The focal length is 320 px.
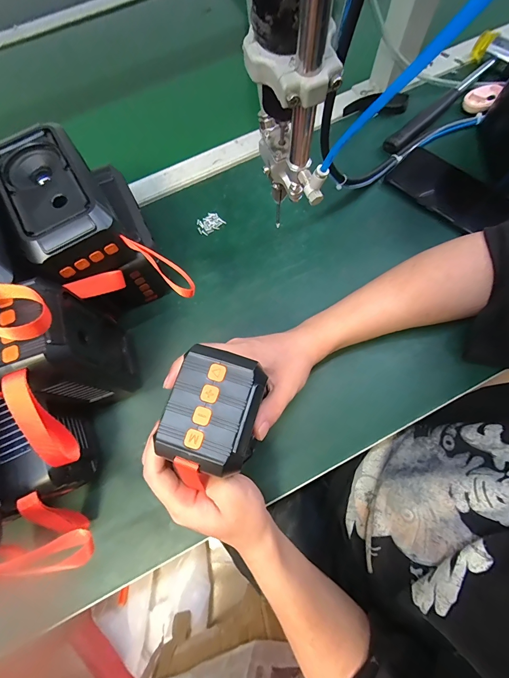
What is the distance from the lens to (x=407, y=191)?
407 millimetres

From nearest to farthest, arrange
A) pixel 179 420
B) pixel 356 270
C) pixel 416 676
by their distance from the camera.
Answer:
1. pixel 179 420
2. pixel 416 676
3. pixel 356 270

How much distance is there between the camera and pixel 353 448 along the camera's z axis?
0.33m

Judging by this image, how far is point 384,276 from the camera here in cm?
33.0

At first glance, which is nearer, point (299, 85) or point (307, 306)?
point (299, 85)

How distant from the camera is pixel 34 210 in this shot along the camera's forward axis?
25.6 cm

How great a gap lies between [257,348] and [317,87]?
188 mm

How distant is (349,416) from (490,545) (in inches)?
5.60

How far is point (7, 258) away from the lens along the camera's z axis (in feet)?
0.83

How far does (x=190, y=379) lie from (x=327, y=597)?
277 millimetres

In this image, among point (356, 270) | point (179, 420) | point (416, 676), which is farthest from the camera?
point (356, 270)

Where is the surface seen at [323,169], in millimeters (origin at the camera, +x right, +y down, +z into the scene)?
(41, -102, 188)

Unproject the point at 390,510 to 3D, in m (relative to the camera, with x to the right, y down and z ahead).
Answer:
(0.162, 0.204, 0.384)

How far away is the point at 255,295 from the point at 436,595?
0.32 meters

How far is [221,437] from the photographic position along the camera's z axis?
19.0 cm

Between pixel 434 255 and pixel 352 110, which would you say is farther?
pixel 352 110

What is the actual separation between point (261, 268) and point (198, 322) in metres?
0.10

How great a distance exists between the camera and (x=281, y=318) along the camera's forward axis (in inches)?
14.79

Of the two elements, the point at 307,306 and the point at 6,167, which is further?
the point at 307,306

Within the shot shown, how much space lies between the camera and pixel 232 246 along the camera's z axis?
1.309 feet

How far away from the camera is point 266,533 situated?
264 mm

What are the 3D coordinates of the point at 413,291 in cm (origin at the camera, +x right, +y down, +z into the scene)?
(15.7, -4.7, 31.3)

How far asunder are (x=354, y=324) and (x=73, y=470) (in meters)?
0.29
